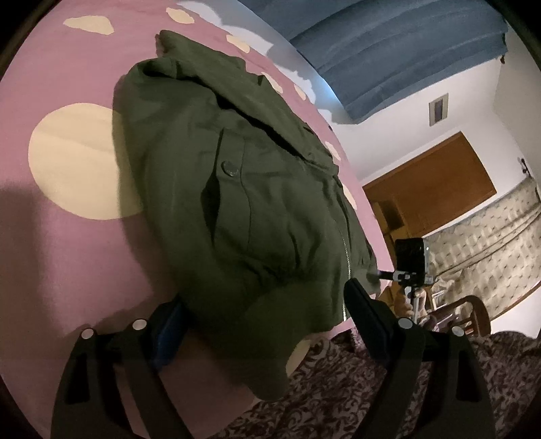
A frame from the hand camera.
what is distance between point (280, 403) and the wooden door at (433, 182)
Tell me briefly.

roughly 249.3 cm

The dark green jacket at (257, 189) or the wooden door at (433, 182), which one's closer? Answer in a sentence.

That's the dark green jacket.

What's the range from the camera to point (297, 356)? Tell me briefly.

Close to 14.9 cm.

Is point (168, 331) more distant from the camera than 3 cm? Write 1 for yes and 0 for no.

1

Is point (248, 341) or point (280, 403) the nearer one? Answer in a sentence.

Point (248, 341) is in front.

